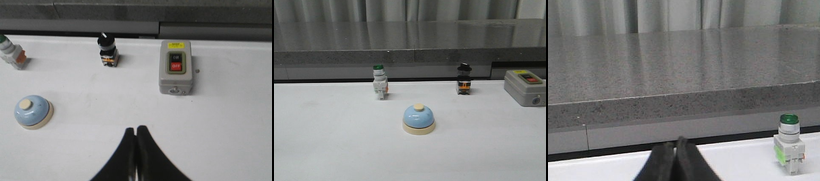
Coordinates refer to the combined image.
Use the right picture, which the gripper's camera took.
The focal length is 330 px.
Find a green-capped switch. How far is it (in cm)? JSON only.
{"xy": [788, 153], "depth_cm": 44.9}
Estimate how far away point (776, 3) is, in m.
1.174
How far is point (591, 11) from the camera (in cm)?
109.6
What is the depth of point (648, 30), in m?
1.134
